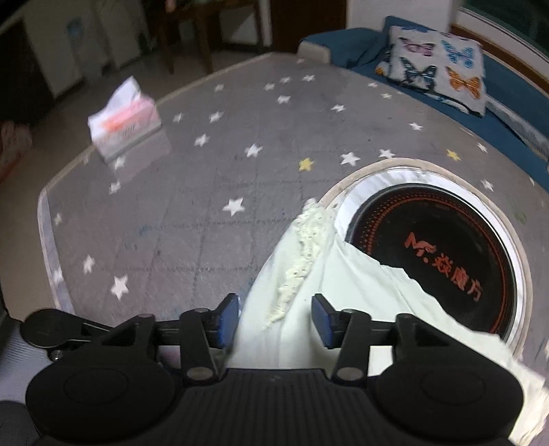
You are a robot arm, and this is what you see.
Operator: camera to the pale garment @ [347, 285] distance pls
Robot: 203 millimetres
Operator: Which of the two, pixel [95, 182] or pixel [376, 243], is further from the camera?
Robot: pixel [95, 182]
